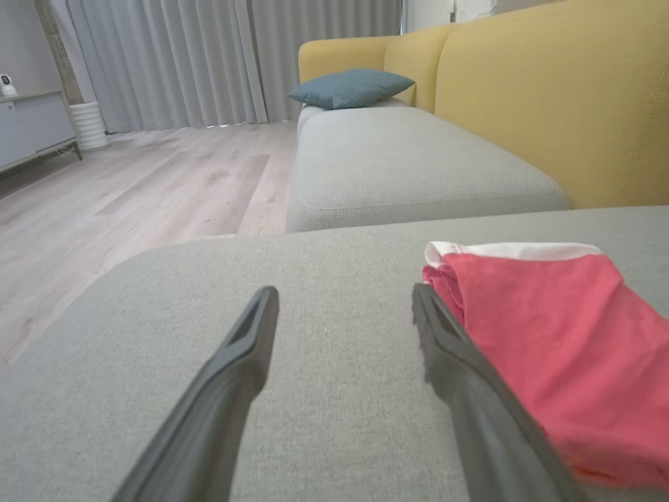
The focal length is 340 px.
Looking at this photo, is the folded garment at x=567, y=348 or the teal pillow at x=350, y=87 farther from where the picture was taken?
the teal pillow

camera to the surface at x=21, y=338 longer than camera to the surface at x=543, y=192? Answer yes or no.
yes

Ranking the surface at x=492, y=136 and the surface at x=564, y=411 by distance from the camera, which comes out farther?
the surface at x=492, y=136

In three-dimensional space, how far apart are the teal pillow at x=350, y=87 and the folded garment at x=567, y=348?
165.5 cm

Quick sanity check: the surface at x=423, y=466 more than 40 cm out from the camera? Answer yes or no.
no

